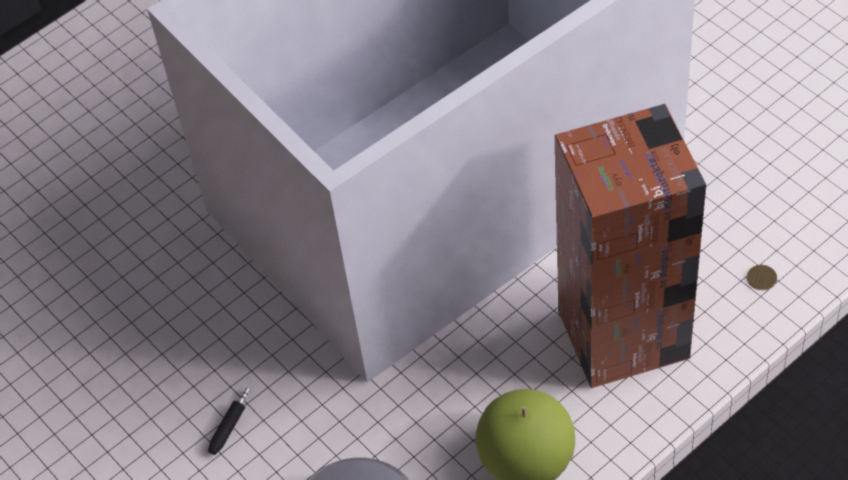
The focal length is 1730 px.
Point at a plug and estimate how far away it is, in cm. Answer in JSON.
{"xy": [227, 424], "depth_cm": 118.3}
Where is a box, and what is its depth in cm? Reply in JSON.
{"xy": [628, 243], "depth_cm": 106.1}
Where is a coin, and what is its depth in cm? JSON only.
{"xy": [762, 277], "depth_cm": 123.0}
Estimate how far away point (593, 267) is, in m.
1.071
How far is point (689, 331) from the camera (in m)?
1.167
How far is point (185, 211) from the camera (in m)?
1.306
